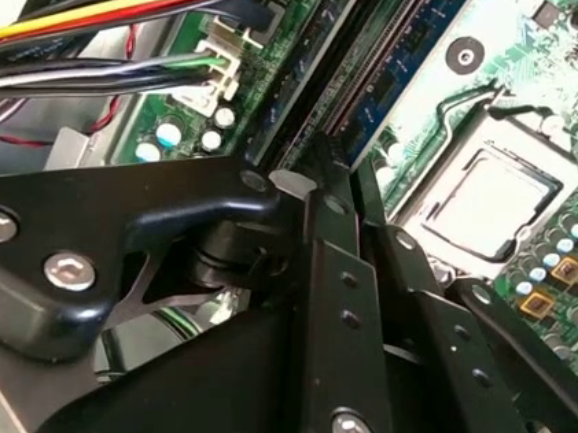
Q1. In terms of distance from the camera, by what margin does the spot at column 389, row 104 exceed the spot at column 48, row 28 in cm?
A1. 5.0 centimeters

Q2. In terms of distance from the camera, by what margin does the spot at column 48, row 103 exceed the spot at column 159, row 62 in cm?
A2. 5.8 centimeters

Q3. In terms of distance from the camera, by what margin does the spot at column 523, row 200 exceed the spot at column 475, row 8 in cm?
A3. 2.7 centimeters

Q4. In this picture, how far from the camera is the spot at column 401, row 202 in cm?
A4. 18.8 centimeters

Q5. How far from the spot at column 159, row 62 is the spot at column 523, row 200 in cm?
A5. 13.0 centimeters

